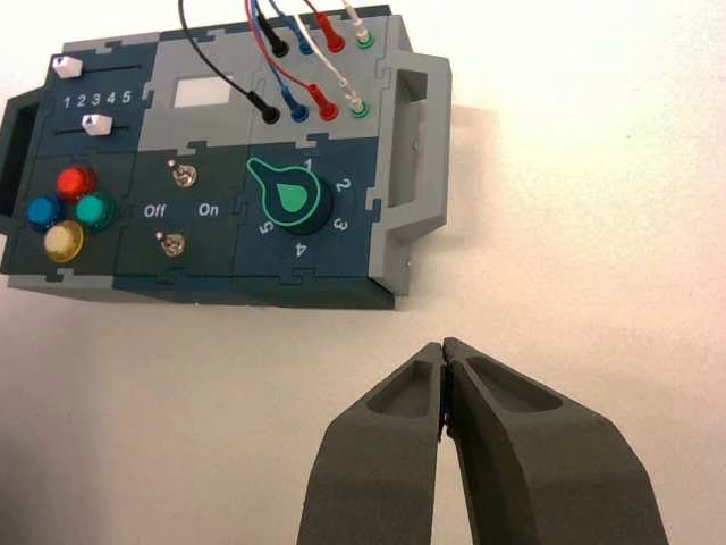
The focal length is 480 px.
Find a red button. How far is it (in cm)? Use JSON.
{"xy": [76, 178], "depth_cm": 37.2}
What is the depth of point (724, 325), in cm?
33.7
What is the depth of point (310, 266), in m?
0.323
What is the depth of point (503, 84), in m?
0.415
